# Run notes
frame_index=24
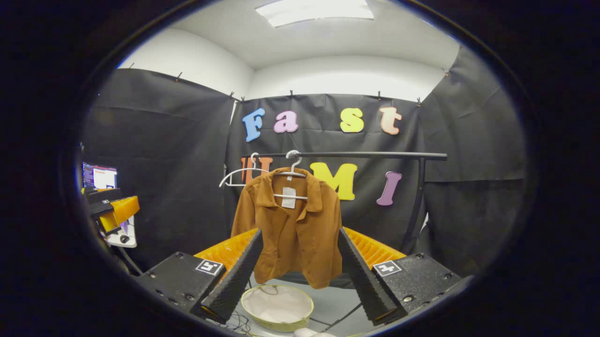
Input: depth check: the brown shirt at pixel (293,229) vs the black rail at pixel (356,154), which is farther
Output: The brown shirt.
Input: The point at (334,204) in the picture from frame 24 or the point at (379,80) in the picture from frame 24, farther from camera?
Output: The point at (379,80) in the picture from frame 24.
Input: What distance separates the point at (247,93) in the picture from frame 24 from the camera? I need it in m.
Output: 1.915 metres.
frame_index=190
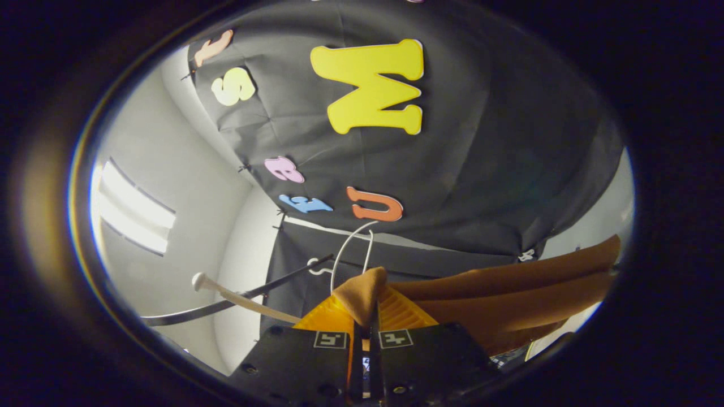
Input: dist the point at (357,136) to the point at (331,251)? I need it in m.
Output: 0.920 metres.
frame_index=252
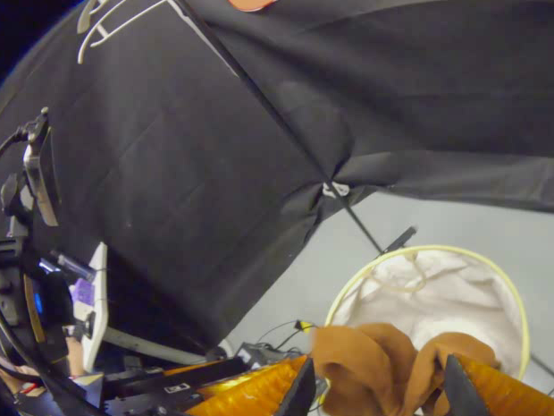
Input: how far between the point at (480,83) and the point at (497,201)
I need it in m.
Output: 0.416 metres.
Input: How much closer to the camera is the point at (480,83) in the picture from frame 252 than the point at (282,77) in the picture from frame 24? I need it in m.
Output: 1.236 metres.
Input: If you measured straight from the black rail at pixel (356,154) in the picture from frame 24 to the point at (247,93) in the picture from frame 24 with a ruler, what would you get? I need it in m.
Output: 2.243 metres.
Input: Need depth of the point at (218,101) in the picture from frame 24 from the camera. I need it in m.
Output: 1.129 metres.
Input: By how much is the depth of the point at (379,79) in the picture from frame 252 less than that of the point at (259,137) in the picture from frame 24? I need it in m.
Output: 0.501 metres.
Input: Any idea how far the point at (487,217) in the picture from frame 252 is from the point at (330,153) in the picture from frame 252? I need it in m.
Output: 0.655 metres.
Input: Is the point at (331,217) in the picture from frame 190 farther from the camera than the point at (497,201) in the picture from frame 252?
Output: Yes.
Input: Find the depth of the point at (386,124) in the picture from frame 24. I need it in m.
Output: 1.007 metres.
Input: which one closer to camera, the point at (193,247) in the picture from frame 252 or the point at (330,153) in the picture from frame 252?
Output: The point at (330,153) in the picture from frame 252.
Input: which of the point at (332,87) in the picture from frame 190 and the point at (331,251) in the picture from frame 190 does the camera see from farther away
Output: The point at (331,251) in the picture from frame 190.
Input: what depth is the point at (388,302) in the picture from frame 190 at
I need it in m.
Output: 0.104 metres.
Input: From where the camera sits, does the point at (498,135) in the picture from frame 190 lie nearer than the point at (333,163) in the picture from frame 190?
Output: Yes.
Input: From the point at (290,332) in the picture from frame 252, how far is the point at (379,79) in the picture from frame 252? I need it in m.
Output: 1.001 metres.
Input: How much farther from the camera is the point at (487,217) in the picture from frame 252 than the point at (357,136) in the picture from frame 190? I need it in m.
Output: 0.135 metres.
